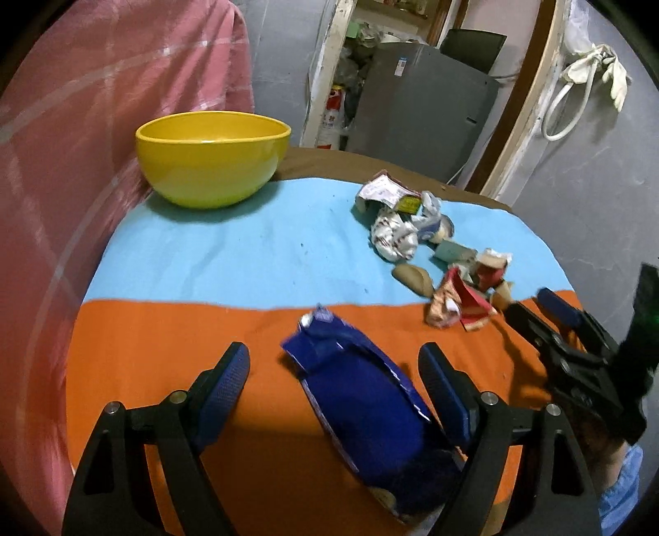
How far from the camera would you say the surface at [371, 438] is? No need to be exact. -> 9 cm
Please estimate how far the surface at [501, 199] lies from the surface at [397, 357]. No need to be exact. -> 100 cm
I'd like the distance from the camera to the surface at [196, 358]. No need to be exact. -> 11 cm
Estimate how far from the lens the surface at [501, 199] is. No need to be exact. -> 81 cm
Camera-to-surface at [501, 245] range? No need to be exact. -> 25 cm
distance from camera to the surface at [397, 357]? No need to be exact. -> 13 cm
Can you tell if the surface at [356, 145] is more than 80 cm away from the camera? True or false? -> true
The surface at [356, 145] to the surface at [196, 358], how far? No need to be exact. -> 144 cm
